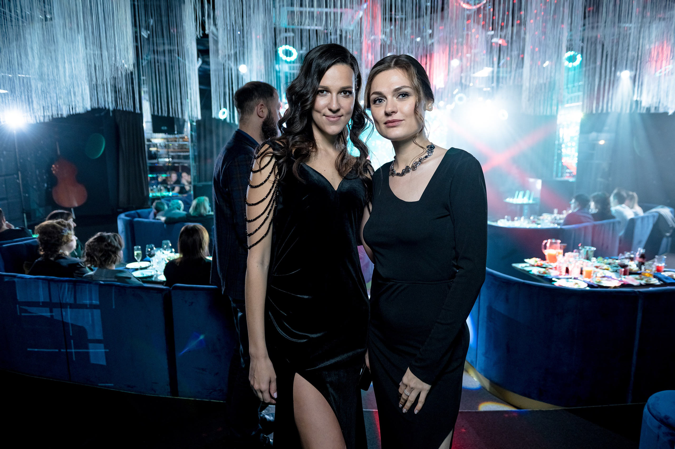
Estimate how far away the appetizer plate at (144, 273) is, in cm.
363.2
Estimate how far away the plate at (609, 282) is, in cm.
326.1
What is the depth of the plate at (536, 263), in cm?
385.1
